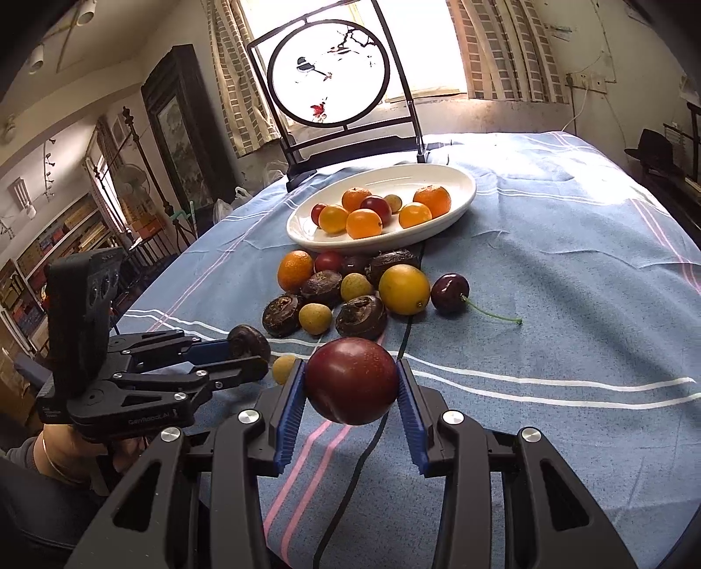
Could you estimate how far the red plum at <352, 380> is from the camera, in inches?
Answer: Approx. 4.0 inches
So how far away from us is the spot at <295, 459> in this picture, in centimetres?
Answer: Approx. 12.9 centimetres
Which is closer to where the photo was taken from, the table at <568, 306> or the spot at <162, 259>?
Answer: The table at <568, 306>
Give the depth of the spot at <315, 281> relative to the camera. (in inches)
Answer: Approx. 9.5 inches
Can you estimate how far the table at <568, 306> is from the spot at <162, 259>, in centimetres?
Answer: Approx. 367.7 centimetres
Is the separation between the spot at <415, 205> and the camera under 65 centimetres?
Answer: Yep
